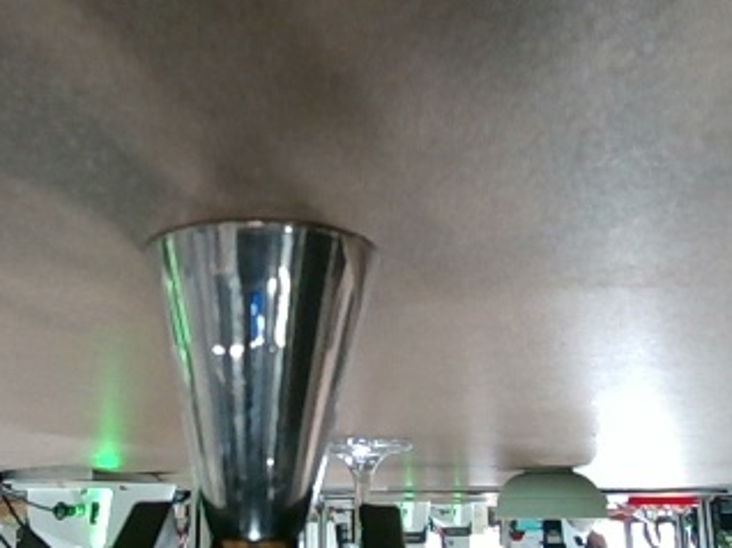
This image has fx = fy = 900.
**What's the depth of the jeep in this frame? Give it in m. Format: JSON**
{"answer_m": null}

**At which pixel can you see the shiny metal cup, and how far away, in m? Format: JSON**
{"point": [258, 371], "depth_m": 0.14}

